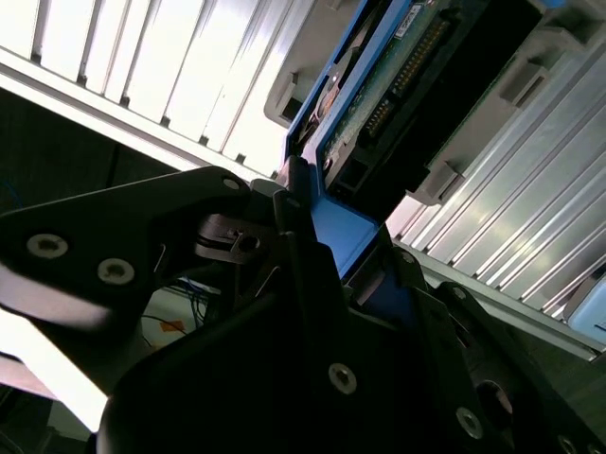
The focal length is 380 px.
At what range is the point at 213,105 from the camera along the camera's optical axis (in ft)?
1.161

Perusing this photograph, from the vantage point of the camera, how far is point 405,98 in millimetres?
118

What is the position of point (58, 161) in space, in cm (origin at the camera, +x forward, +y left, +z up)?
(123.6, 81.3, 21.4)

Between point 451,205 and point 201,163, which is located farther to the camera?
point 451,205

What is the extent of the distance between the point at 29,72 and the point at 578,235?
1.946ft

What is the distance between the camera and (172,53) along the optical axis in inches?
12.96

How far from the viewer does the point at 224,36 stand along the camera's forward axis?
32.3cm

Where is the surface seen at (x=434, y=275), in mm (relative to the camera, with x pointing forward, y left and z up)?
(461, -162, -62)

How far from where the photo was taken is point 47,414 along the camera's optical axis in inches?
74.61

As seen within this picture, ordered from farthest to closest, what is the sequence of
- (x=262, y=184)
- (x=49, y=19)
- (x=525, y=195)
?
1. (x=525, y=195)
2. (x=49, y=19)
3. (x=262, y=184)

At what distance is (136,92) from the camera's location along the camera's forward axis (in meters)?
0.346

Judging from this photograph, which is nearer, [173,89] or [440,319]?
[440,319]

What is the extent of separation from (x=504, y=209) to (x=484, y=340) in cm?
35.3

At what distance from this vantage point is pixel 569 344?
52.6 cm

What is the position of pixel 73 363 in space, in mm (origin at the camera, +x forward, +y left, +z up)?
(63, 39, -24)

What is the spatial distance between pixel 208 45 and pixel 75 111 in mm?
144

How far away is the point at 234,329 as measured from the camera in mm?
74

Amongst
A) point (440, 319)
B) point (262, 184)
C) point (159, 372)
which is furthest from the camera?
point (262, 184)

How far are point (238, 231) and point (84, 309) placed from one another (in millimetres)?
52

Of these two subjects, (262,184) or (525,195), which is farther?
(525,195)

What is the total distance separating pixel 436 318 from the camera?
9.5 cm

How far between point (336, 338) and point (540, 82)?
342 mm

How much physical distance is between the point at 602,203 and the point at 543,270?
100 mm
